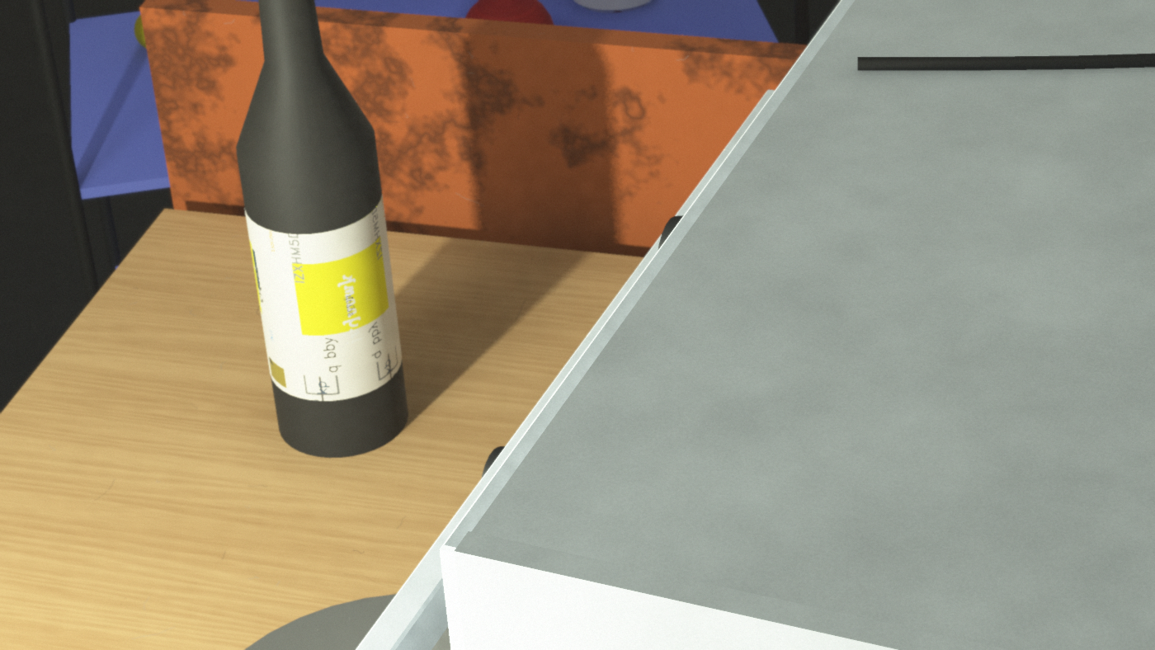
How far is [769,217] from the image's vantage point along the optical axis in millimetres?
787

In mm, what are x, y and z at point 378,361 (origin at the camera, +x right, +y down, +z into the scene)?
(-112, 21, 1472)

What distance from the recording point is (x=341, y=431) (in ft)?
4.870

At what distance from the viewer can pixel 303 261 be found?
142.2 centimetres

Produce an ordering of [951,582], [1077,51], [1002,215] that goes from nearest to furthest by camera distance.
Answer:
[951,582], [1002,215], [1077,51]

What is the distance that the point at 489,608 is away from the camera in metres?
0.666

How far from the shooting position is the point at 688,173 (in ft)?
5.416

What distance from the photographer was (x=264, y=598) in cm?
139.2

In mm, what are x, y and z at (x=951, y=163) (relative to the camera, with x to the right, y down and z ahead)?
(115, -50, 806)

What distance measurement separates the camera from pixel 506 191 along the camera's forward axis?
1.698m

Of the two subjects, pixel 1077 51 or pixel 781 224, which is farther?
pixel 1077 51

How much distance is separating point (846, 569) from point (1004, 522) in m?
0.044

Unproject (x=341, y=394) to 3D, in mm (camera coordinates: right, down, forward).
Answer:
(-132, 39, 1471)

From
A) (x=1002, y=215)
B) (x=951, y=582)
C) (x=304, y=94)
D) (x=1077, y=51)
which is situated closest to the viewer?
(x=951, y=582)

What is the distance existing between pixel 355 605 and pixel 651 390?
2.202ft

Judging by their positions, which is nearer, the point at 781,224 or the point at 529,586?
the point at 529,586

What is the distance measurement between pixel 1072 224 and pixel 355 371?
2.447 feet

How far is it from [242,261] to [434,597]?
0.861 m

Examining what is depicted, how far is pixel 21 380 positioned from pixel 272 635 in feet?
5.299

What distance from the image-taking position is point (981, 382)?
708 mm

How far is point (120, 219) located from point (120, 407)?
1652 millimetres

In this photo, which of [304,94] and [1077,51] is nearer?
[1077,51]

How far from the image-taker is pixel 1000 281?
74.9cm
